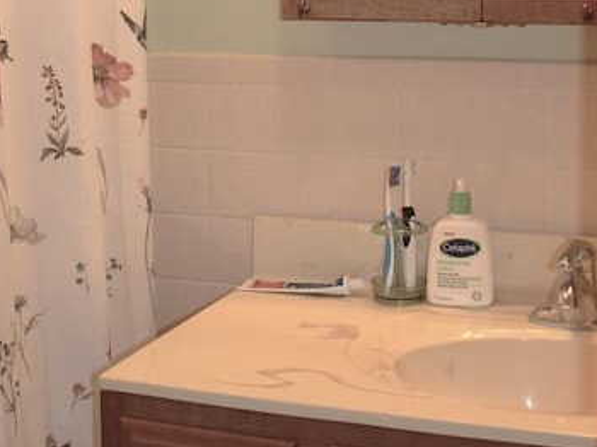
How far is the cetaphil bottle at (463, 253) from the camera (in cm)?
209.1
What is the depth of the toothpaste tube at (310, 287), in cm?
219.7
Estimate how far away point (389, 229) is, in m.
2.148
